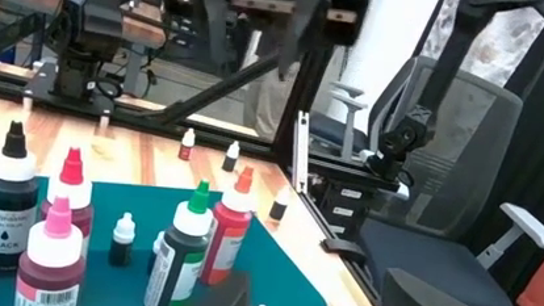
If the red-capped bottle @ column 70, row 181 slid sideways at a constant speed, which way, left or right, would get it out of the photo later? Right
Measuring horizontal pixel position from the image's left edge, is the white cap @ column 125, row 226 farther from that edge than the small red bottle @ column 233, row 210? No
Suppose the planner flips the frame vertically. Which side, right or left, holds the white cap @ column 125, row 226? Left
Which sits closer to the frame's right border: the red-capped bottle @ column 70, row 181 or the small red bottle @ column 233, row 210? The small red bottle
